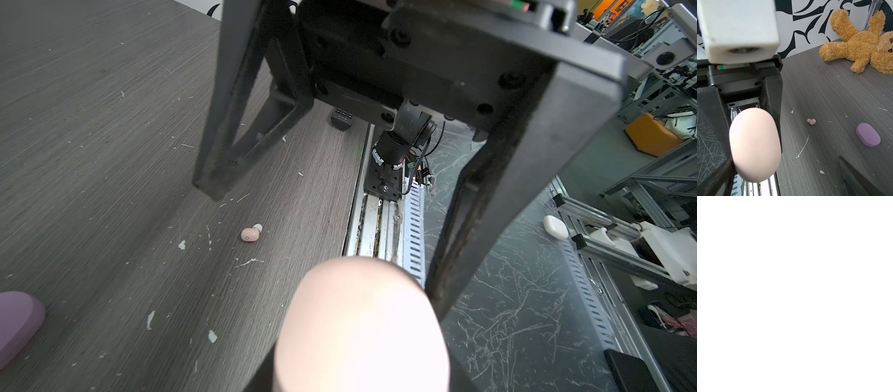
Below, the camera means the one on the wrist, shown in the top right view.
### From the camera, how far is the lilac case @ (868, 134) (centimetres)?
About 29.1cm.

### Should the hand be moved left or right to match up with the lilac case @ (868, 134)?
Right.

